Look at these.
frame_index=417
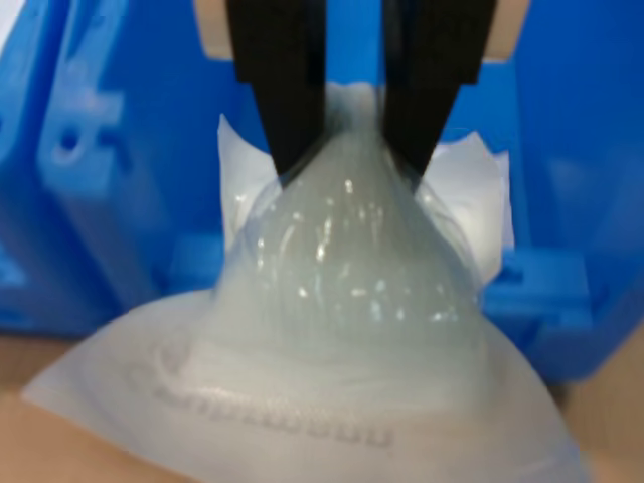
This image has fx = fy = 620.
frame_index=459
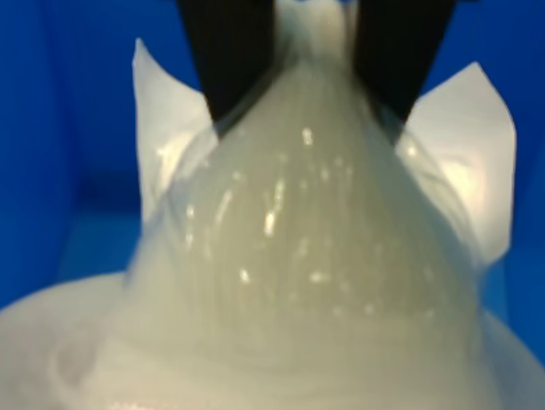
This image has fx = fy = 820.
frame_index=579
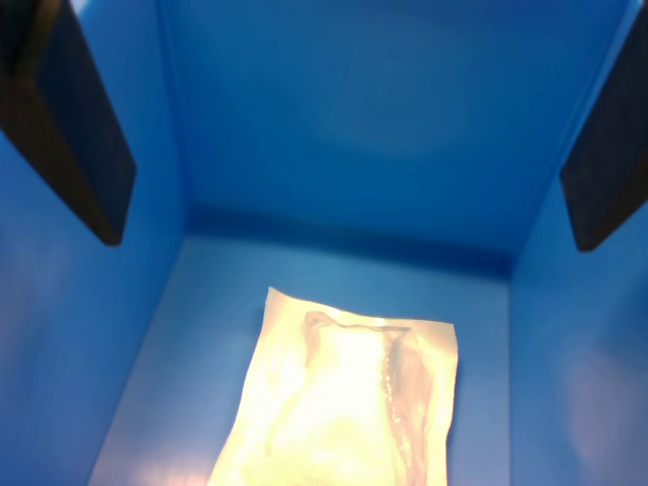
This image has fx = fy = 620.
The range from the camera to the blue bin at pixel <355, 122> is 0.220 m.
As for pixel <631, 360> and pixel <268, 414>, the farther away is pixel <268, 414>.
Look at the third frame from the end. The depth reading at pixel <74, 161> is 0.134 m.
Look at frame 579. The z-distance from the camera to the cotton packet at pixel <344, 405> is 0.208 m.
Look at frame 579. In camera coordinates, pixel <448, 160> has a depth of 0.226 m.
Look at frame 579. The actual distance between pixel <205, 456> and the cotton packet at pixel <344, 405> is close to 0.047 m.
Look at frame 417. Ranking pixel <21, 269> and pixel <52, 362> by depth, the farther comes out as pixel <52, 362>.
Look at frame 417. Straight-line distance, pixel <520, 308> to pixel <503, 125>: 0.134 m.
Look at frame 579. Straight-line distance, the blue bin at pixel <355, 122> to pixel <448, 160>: 0.037 m.
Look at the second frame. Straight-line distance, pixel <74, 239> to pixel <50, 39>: 0.063 m.
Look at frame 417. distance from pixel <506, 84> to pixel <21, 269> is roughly 0.224 m
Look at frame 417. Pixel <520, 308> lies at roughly 0.168 m from the camera.
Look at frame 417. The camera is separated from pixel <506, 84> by 0.294 m.
